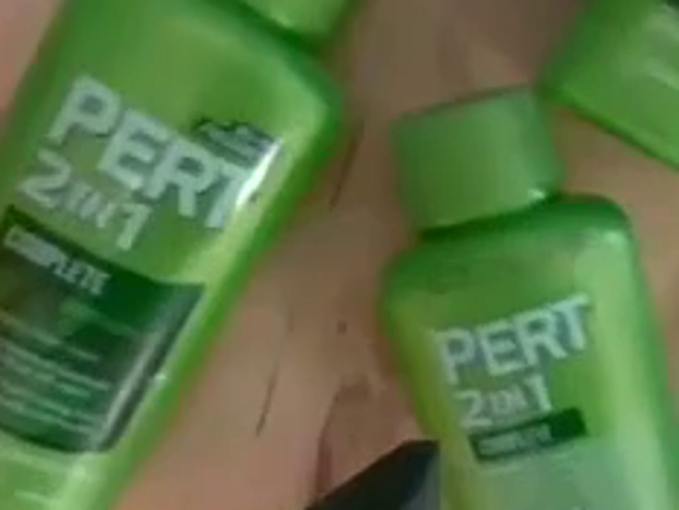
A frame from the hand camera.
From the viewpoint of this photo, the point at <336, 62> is 5.7 inches away.
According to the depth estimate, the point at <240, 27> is 4.9 inches from the camera.
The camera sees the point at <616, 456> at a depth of 4.9 inches.
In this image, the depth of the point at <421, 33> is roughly 5.6 inches.
